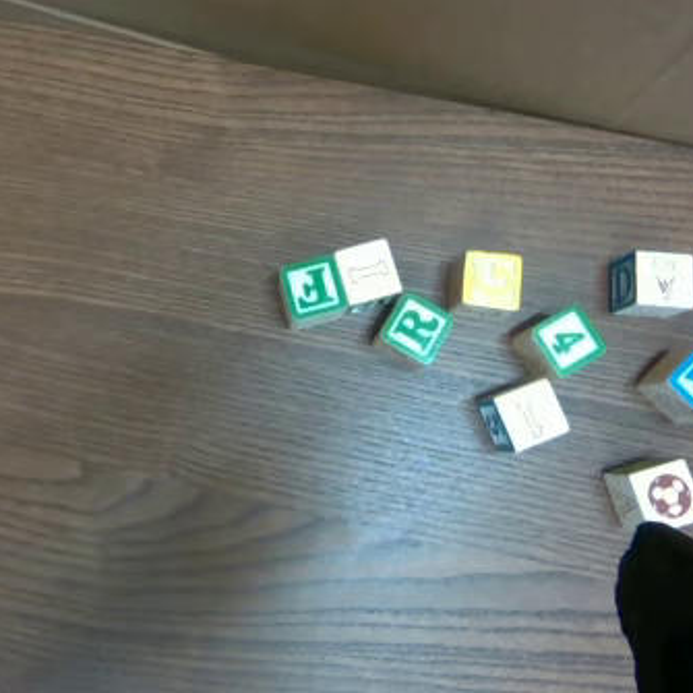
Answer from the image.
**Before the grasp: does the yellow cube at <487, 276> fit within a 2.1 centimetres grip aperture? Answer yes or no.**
no

